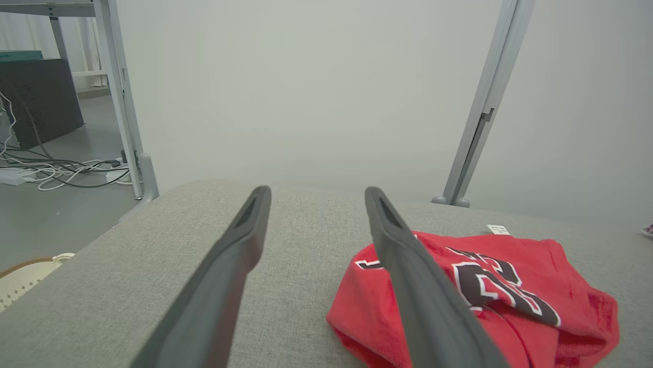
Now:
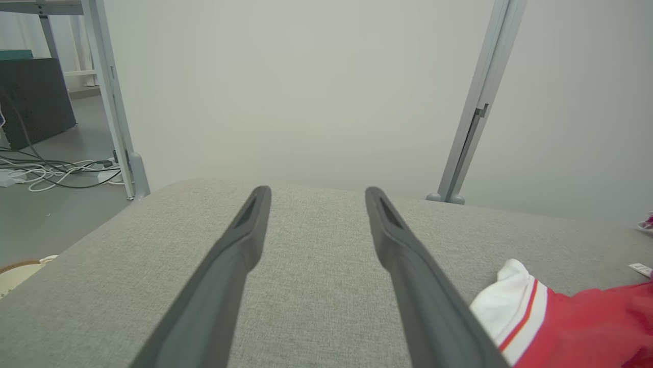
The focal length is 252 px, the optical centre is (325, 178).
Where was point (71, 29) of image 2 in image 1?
[79, 30]
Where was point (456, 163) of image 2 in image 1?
[461, 166]
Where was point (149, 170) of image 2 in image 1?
[158, 170]
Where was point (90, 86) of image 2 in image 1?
[97, 86]
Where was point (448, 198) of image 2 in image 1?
[453, 201]
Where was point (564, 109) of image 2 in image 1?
[569, 114]
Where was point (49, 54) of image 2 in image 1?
[58, 55]
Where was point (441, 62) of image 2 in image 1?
[447, 67]
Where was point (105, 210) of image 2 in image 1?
[114, 209]
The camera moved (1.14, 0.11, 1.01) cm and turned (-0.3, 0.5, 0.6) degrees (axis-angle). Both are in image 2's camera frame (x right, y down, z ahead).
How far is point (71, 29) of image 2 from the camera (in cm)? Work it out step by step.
Same point in image 1: (79, 30)
Lens distortion: too large to triangulate
Estimated depth: about 241.1 cm
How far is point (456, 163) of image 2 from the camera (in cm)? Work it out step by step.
Same point in image 1: (461, 166)
Lens distortion: small
With the camera's turn undone = (461, 166) rotated by (0.3, -0.5, -0.6) degrees = (458, 163)
Shift in x = 458 - 456 = 2 px, too small to triangulate
Estimated depth: about 68.7 cm
